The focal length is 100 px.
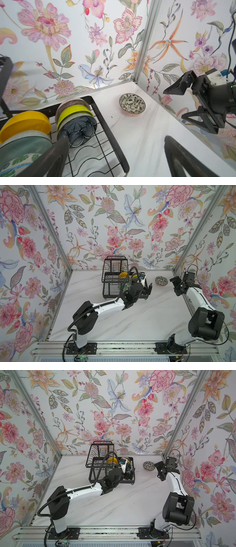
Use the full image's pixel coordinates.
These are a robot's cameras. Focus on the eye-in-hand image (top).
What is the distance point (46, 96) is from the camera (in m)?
0.469

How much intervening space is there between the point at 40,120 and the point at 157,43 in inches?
24.07

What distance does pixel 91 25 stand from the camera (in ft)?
1.375

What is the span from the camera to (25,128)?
0.261m

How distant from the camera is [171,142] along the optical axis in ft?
0.285

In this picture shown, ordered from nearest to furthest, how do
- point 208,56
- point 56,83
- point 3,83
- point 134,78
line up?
point 3,83
point 208,56
point 56,83
point 134,78

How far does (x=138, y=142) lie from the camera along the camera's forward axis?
0.372 meters

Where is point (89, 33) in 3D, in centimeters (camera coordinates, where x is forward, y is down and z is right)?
(43.3, -22.7, -12.7)

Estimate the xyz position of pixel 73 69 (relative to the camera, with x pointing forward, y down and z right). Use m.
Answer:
(0.480, -0.087, -0.219)

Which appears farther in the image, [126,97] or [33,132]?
[126,97]

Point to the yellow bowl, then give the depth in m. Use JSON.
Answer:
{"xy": [24, 121], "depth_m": 0.256}

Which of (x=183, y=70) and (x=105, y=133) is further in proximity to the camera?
(x=183, y=70)

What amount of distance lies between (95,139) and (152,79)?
1.559 ft

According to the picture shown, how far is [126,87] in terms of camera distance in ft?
2.032

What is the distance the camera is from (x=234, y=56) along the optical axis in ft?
1.105

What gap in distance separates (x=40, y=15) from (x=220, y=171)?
0.765m

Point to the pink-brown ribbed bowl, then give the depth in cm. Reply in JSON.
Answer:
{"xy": [71, 102], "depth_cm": 32.4}

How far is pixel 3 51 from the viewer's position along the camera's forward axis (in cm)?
32.0
